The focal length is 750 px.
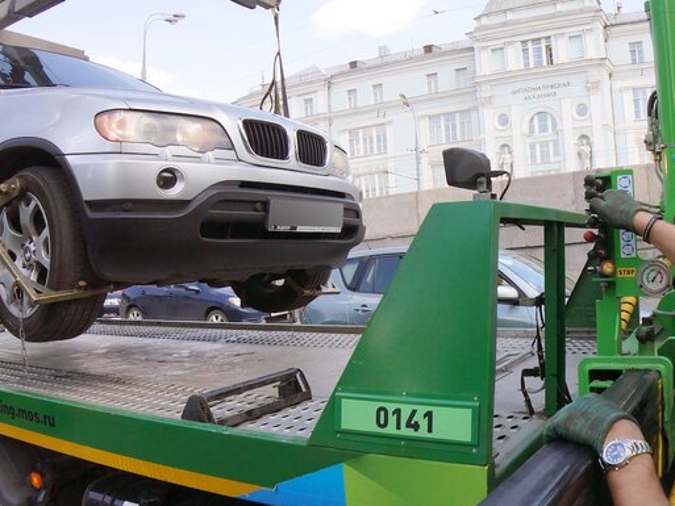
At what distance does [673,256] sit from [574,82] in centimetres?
5275

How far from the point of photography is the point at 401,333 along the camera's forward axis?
1970mm

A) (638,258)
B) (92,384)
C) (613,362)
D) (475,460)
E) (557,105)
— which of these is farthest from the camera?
(557,105)

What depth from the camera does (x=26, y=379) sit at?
4.11 m

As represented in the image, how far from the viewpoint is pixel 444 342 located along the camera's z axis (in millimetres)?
1881

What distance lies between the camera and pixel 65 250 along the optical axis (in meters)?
4.03

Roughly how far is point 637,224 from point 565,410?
1.06 m

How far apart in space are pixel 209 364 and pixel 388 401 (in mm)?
2376

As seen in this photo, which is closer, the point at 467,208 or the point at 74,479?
the point at 467,208

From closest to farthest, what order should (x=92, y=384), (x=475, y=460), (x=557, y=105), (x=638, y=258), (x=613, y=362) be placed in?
(x=475, y=460)
(x=613, y=362)
(x=638, y=258)
(x=92, y=384)
(x=557, y=105)

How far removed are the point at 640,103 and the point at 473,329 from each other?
177 feet

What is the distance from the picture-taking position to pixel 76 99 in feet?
13.6

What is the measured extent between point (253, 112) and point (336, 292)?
467cm

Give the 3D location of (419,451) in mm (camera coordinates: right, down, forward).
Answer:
(210, 505, 1885)

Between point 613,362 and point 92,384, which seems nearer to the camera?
point 613,362

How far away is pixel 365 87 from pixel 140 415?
6251 cm

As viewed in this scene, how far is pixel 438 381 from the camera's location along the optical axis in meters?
1.88

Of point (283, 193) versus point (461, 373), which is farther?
point (283, 193)

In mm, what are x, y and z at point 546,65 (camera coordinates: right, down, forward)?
(15085, -13540, 52953)

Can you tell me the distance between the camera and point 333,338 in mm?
5067

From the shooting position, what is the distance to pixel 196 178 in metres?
3.98

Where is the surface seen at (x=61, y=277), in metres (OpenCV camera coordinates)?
(-1.30, 0.13, 4.01)

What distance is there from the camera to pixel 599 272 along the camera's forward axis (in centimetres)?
257
